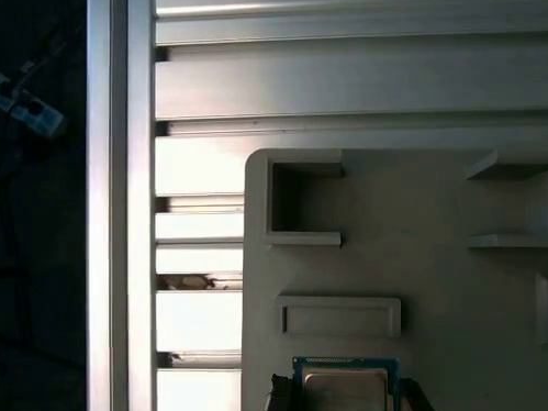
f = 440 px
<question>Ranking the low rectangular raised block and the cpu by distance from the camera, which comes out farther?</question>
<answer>The low rectangular raised block</answer>
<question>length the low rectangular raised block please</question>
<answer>56 millimetres</answer>
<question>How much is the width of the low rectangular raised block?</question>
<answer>19 millimetres</answer>
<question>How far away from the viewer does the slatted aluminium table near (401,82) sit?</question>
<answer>219 millimetres</answer>
